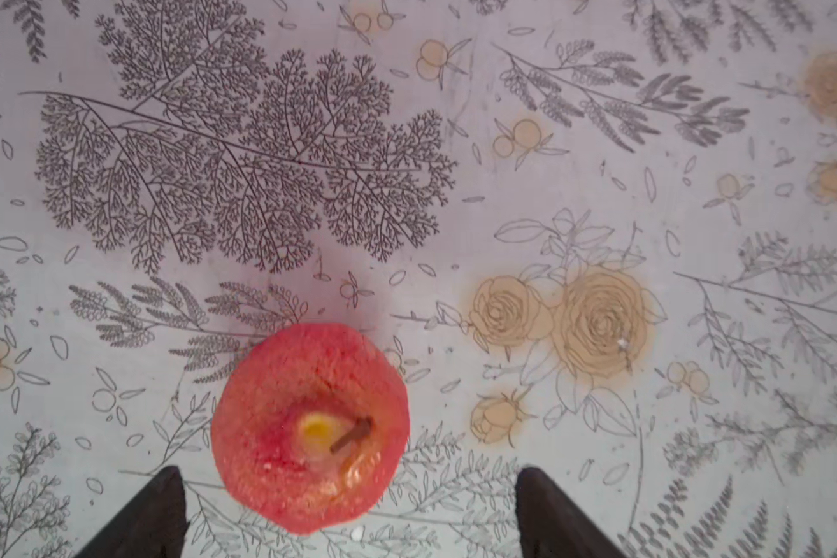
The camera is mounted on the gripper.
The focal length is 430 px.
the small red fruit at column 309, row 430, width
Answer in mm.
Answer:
About 53 mm.
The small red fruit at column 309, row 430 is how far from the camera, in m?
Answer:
The depth is 0.115 m.
